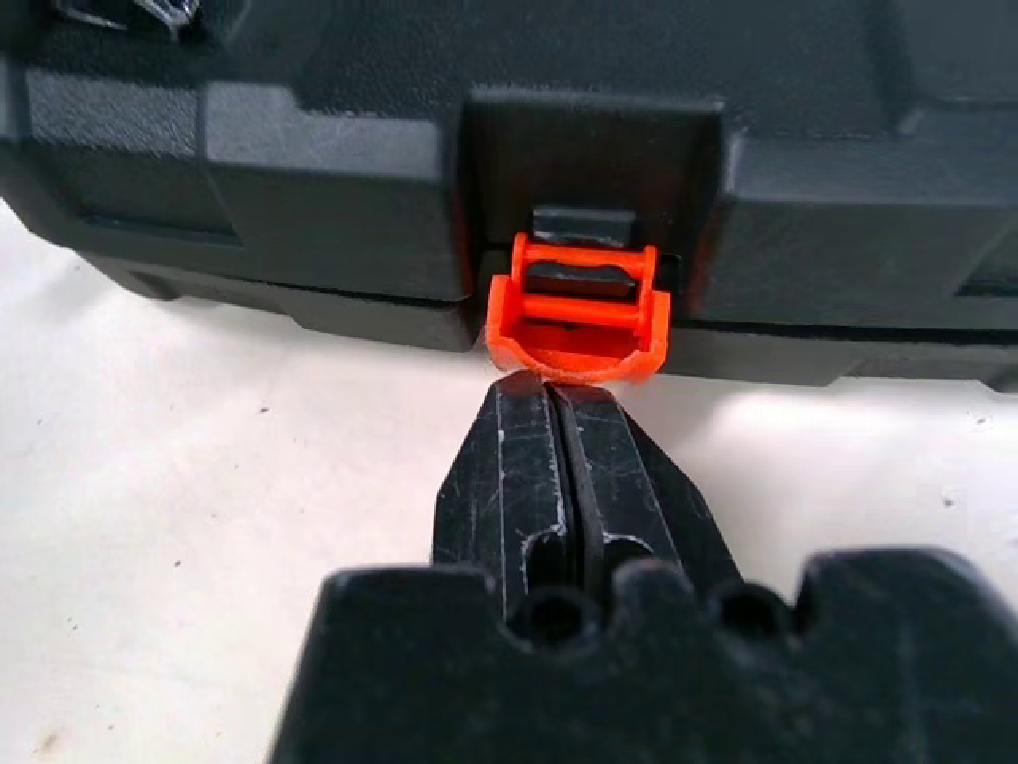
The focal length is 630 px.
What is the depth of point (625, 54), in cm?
8.3
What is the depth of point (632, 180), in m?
0.088
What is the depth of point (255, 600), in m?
0.114
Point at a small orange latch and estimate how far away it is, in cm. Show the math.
Location: (573, 311)
Opposite edges: (487, 302), (670, 320)
Apparent span = √((670 - 487)² + (320 - 302)²) = 184 px
Real span ≈ 3.0 cm
Depth = focal length × real span / apparent span = 630 × 3.0 / 184 = 10.3 cm
